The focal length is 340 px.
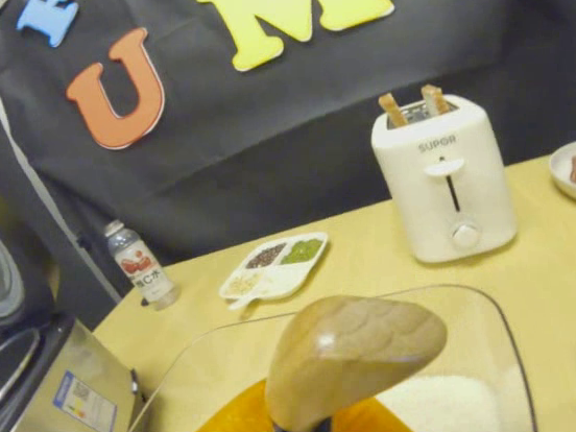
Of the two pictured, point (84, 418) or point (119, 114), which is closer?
point (84, 418)

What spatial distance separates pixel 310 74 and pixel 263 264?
1.346ft

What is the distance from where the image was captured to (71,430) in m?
0.154

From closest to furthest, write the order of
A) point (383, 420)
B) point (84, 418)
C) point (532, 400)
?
point (383, 420)
point (532, 400)
point (84, 418)

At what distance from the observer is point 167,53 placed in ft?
2.084

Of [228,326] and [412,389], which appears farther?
[228,326]

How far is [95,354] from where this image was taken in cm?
24.1

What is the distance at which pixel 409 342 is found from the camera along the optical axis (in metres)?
0.070

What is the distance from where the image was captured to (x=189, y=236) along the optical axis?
0.779 metres

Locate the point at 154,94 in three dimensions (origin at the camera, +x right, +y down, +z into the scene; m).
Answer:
(-0.301, -0.320, 0.672)

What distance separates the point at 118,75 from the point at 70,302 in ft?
2.204

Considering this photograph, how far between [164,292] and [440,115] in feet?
1.704

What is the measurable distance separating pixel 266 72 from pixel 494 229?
52.6 centimetres

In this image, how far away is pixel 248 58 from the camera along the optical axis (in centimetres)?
60.8

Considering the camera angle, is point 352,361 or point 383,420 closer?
point 352,361

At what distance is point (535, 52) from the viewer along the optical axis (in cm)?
42.2

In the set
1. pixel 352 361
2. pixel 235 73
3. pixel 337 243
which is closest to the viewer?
pixel 352 361

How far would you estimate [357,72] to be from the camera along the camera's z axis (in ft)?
1.838

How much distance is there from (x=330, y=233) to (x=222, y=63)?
1.490ft

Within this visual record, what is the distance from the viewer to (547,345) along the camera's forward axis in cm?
18.0

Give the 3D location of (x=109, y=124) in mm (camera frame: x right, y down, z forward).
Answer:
(-440, -266, 714)

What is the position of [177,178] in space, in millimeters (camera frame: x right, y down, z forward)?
(-251, -99, 730)

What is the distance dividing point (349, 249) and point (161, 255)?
1.725 feet
